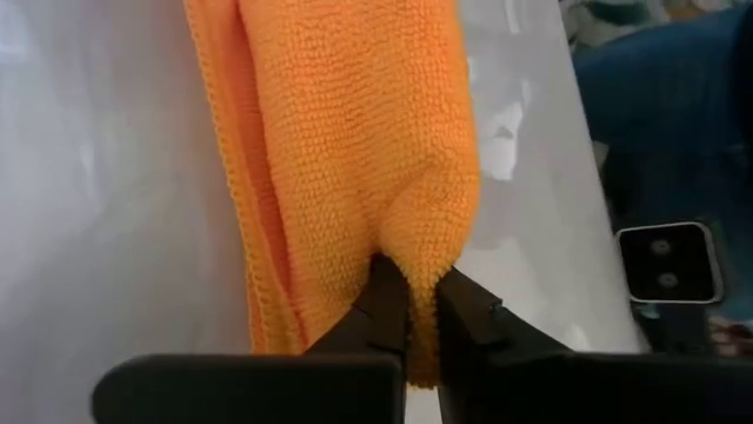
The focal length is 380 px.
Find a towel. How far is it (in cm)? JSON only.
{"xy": [335, 78], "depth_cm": 9.8}
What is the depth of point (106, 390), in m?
0.037
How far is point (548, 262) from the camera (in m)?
0.191
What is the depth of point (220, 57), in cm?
11.0
